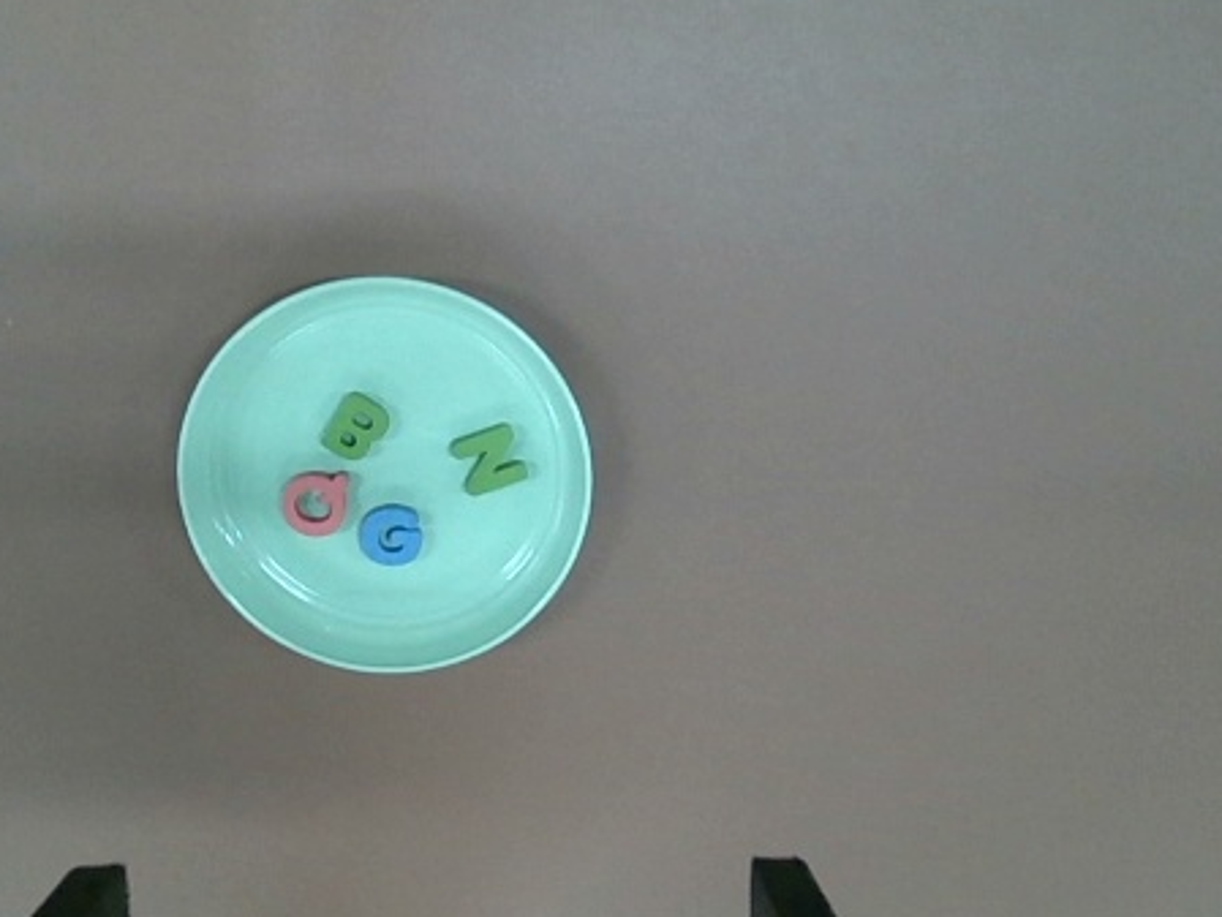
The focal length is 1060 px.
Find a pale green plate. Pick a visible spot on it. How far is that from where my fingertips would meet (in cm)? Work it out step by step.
Where the fingertips would meet: at (440, 880), depth ≈ 16.4 cm
Pale green plate: at (246, 578), depth ≈ 52.9 cm
Forward = object depth - fingertip depth = 52.9 - 16.4 = 36.5 cm
Right of the fingertips ≈ -12.1 cm
Down from the fingertips ≈ -1.9 cm
Distance = √(forward² + right² + down²) = √(36.5² + (-12.1)² + (-1.9)²) = 38.5 cm
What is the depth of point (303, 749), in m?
0.579
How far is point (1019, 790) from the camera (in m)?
0.588
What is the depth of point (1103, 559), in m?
0.546
